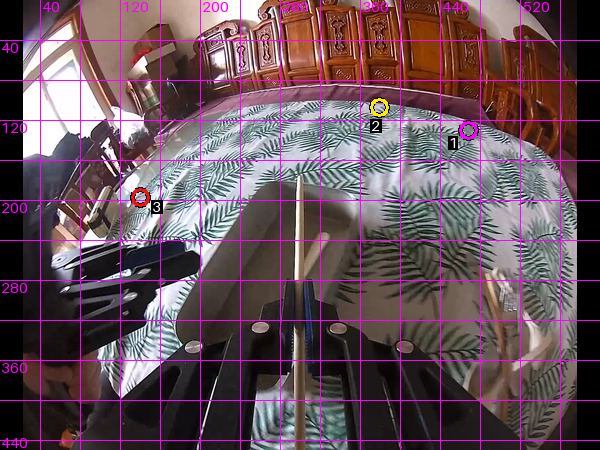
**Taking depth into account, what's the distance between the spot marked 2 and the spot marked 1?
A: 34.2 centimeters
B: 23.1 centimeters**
B

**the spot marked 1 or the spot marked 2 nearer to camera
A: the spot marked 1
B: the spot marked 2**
A

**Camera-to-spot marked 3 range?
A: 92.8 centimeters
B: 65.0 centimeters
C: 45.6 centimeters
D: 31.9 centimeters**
C

